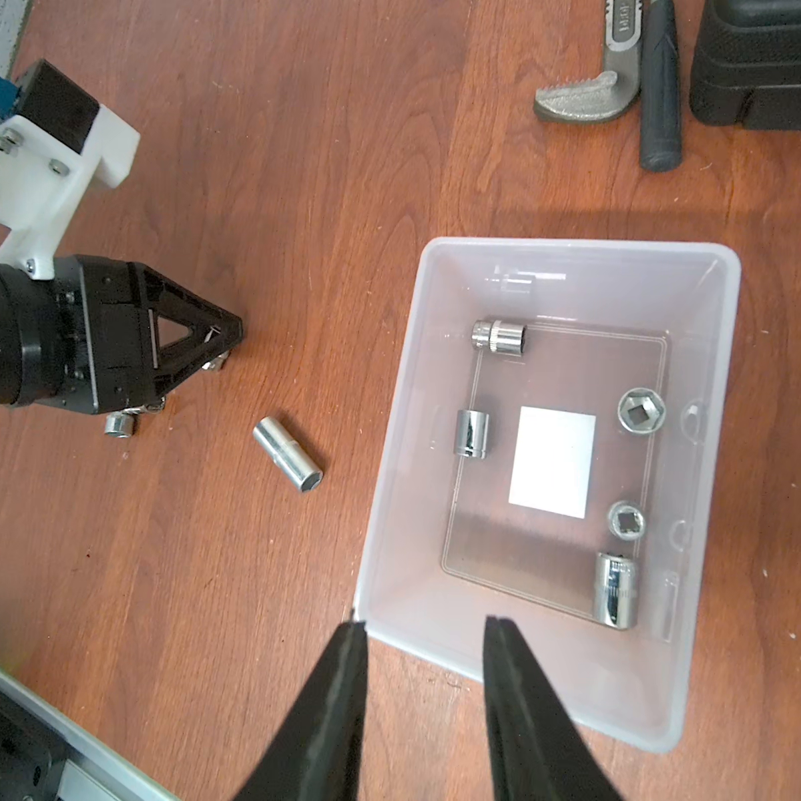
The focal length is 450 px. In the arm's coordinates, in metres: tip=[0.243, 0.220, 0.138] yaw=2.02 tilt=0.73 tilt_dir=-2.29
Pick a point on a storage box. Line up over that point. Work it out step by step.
Storage box: at (625, 310)
Spot straight below the gripper: (522, 563)
Error right in the picture ≈ 0.051 m
Error up in the picture ≈ 0.103 m
Picture right, in the arm's axes = (cos(yaw), sin(yaw)) = (cos(2.02), sin(2.02)) = (-0.434, 0.901)
Picture up, in the arm's axes = (-sin(yaw), cos(yaw)) = (-0.901, -0.434)
Move = error right × picture right + error up × picture up = 0.051 × (-0.434, 0.901) + 0.103 × (-0.901, -0.434) = (-0.115, 0.001) m
Target = tip + move = (0.243, 0.220) + (-0.115, 0.001) = (0.128, 0.221) m
Length of the move = √((-0.115)² + 0.001²) = 0.115 m
Lined up already (within 0.02 m)? 0.115 ≥ 0.02, so no
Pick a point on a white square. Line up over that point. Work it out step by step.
White square: at (554, 435)
Spot straight below the gripper: (522, 563)
Error right in the picture ≈ 0.017 m
Error up in the picture ≈ 0.056 m
Picture right, in the arm's axes = (cos(yaw), sin(yaw)) = (cos(2.02), sin(2.02)) = (-0.434, 0.901)
Picture up, in the arm's axes = (-sin(yaw), cos(yaw)) = (-0.901, -0.434)
Move = error right × picture right + error up × picture up = 0.017 × (-0.434, 0.901) + 0.056 × (-0.901, -0.434) = (-0.058, -0.009) m
Target = tip + move = (0.243, 0.220) + (-0.058, -0.009) = (0.185, 0.211) m
Length of the move = √((-0.058)² + (-0.009)²) = 0.059 m
Lined up already (within 0.02 m)? 0.059 ≥ 0.02, so no
